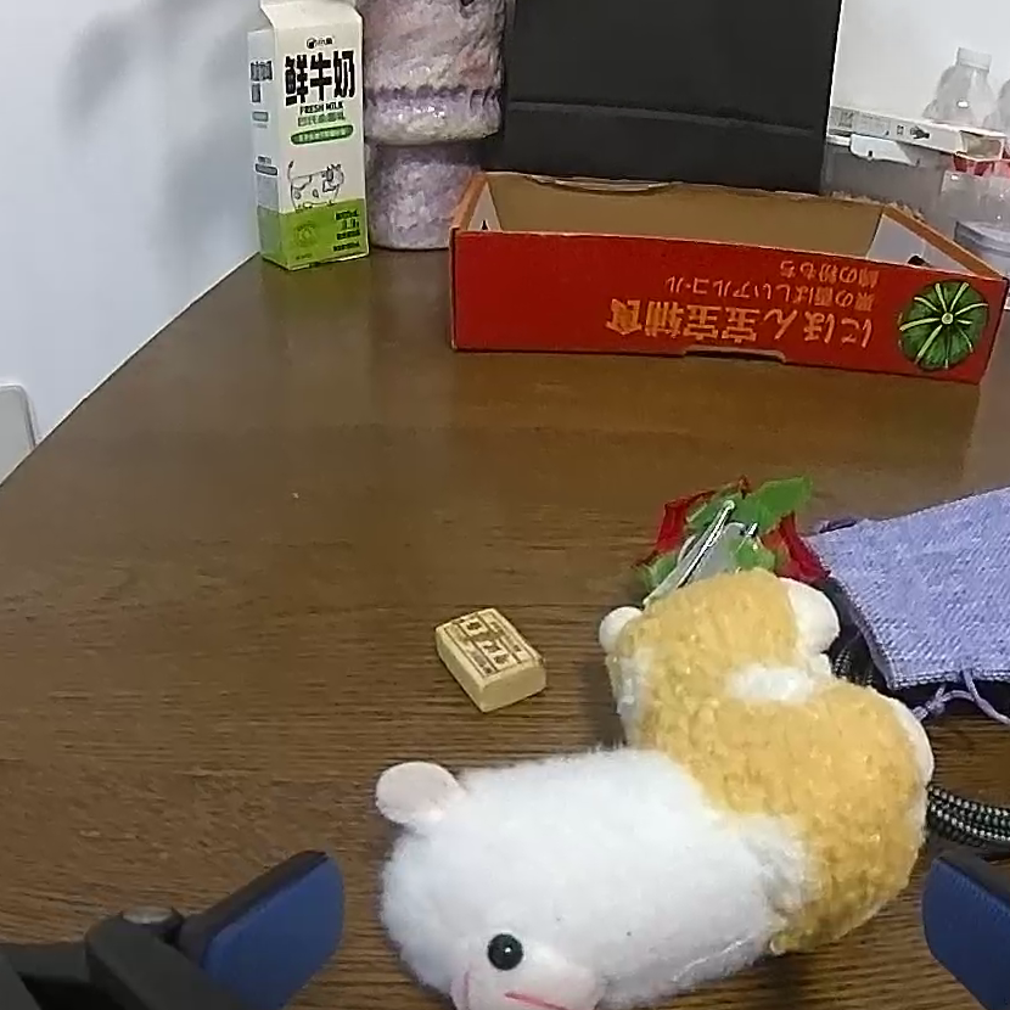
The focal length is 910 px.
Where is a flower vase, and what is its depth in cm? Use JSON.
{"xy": [427, 93], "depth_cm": 59.8}
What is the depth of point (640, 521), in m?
0.353
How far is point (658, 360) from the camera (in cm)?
50.0
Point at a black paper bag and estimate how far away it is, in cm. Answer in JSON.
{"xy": [677, 32], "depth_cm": 59.0}
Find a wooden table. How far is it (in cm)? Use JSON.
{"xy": [214, 555], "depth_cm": 31.6}
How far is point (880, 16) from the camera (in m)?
0.665
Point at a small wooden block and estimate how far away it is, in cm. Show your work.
Pixel: (491, 658)
Edges: (459, 681), (520, 635)
Apparent size = √((520 - 459)² + (681 - 635)²) = 76 px
Physical size ≈ 2.3 cm
Distance from the camera = focal length · physical size / apparent size = 910 · 2.3 / 76 = 27.5 cm
